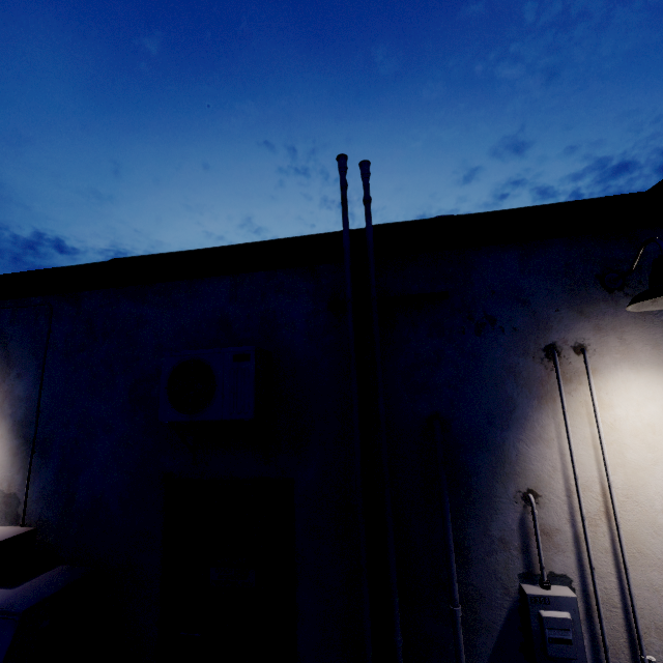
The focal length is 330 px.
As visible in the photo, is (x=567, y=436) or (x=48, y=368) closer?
(x=567, y=436)

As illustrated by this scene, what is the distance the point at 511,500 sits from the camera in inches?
93.0

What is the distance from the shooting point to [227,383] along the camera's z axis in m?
2.48

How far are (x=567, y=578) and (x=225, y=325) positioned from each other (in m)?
3.17

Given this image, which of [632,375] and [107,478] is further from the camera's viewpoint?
[107,478]

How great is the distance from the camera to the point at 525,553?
2.29 metres

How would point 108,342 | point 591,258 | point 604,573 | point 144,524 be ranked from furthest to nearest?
point 108,342
point 144,524
point 591,258
point 604,573

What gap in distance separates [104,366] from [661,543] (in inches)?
180

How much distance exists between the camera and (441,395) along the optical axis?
2580 mm

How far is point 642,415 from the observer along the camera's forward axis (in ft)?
7.59

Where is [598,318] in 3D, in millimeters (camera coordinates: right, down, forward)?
(1994, -97, 2479)

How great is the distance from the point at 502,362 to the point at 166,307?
301 cm

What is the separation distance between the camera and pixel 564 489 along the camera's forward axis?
231 centimetres

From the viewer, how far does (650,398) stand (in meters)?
2.32

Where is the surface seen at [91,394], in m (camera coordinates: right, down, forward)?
(-2.29, 0.60, 3.16)

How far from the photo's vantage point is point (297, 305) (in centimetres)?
295

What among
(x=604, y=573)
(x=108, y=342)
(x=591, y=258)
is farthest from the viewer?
(x=108, y=342)

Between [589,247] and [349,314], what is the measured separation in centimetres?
194

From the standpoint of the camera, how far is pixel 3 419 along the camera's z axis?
3293 mm

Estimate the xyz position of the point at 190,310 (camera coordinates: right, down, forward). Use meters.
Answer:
(-1.34, -0.20, 3.14)

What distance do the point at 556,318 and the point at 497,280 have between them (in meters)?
0.51

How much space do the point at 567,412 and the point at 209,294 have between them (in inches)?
121

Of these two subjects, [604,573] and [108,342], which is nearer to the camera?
[604,573]
